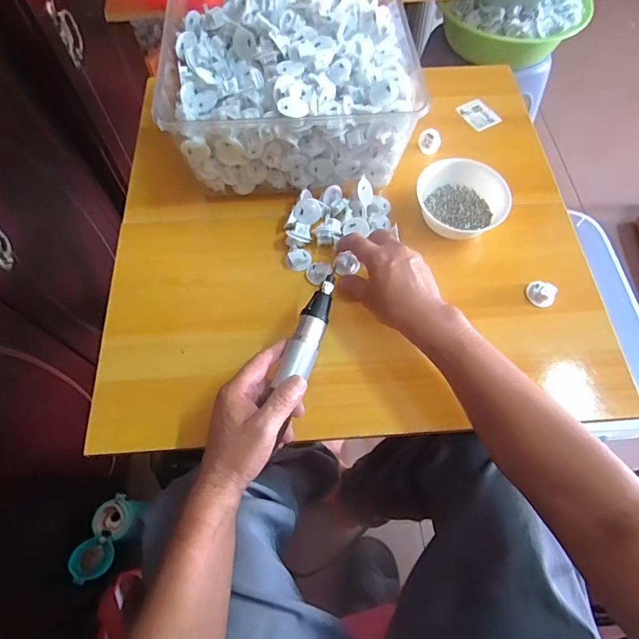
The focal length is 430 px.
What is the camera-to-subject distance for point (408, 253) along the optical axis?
466 millimetres

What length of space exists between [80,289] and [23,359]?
0.618 ft

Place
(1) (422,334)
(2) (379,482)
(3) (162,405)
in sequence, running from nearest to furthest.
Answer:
(1) (422,334)
(3) (162,405)
(2) (379,482)

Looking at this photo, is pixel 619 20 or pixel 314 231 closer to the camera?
pixel 314 231

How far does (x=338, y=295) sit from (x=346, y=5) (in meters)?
0.36

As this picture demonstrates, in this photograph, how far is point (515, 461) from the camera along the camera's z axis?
379 mm

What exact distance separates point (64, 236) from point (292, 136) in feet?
1.44

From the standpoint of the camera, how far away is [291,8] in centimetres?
52.6

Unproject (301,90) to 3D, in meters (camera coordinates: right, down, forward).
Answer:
(-0.020, -0.254, 0.481)

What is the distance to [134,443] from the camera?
453 mm

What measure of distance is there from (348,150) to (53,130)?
0.49 meters

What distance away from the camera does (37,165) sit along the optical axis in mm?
640

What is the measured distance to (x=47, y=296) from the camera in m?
0.65

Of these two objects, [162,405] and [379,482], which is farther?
[379,482]

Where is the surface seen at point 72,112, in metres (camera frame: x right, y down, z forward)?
(-0.398, -0.333, 0.700)

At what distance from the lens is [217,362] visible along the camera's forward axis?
50.0 centimetres

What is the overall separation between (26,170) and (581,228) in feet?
3.19

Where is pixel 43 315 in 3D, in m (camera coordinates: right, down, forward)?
(-0.401, -0.006, 0.631)

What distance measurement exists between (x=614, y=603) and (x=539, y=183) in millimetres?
502

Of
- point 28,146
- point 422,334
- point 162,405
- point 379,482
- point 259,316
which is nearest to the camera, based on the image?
point 422,334

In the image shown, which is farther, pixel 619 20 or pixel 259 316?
pixel 619 20

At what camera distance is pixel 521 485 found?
1.240 feet

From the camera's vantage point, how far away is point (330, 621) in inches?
17.84
